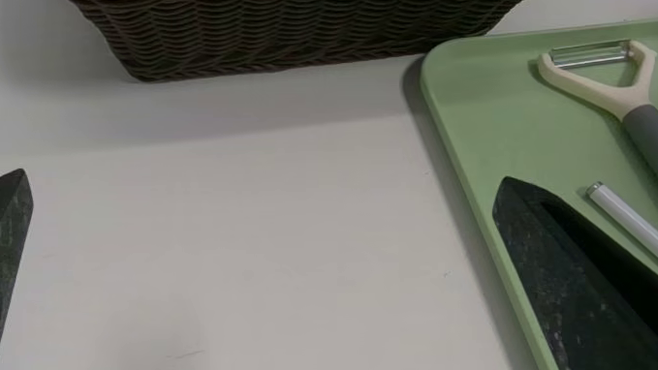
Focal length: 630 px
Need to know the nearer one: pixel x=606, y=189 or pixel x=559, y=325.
pixel x=559, y=325

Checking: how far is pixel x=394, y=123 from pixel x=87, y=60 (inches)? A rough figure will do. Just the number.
8

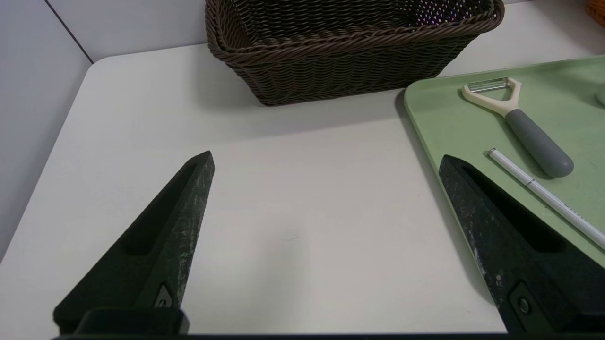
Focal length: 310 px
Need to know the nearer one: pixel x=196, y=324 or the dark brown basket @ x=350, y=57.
pixel x=196, y=324

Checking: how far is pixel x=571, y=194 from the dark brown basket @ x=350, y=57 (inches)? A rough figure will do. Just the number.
10

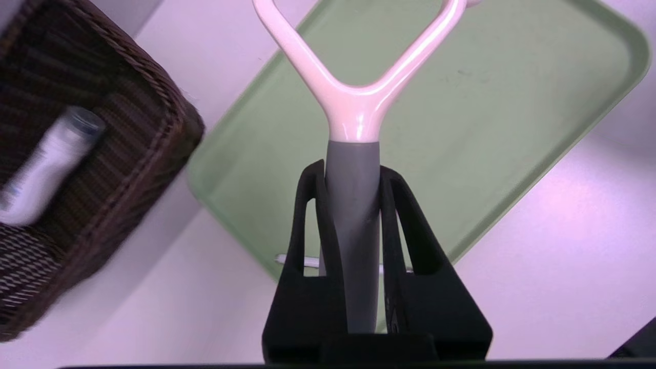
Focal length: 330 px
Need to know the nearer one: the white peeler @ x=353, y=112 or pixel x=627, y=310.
white peeler @ x=353, y=112

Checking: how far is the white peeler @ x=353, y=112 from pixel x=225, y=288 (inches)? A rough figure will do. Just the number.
13

